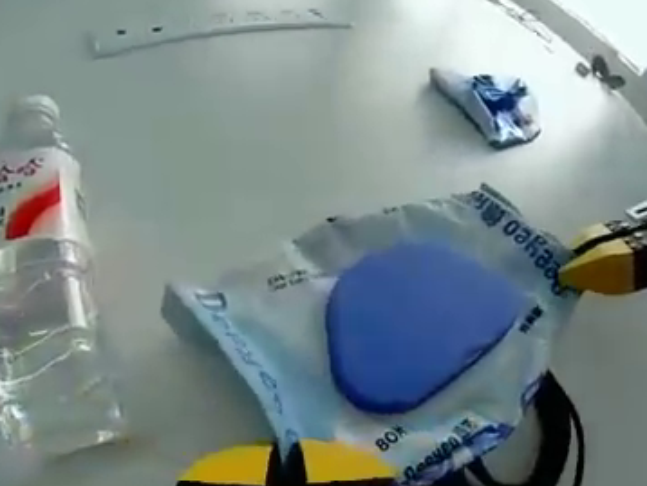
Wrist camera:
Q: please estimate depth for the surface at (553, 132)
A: 44.0 cm
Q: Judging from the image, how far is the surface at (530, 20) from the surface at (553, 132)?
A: 118.9 cm
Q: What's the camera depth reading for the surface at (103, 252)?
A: 15.8 cm
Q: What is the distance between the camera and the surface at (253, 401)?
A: 14.4 cm
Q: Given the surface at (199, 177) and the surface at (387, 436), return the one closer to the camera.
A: The surface at (387, 436)
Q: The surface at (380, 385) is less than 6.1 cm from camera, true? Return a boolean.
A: False
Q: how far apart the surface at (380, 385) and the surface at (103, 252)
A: 13.7 cm
